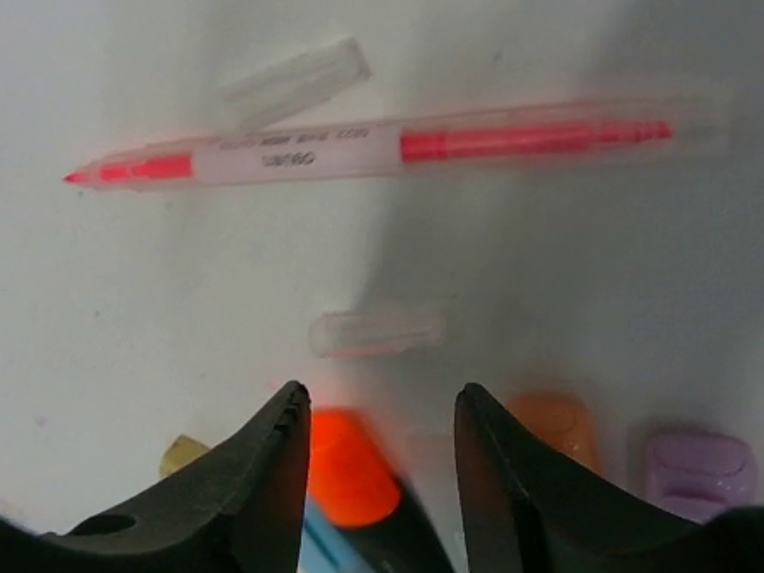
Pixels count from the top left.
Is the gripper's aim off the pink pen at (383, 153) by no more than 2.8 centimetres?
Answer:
no
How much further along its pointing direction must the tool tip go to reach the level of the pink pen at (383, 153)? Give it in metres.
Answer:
0.020
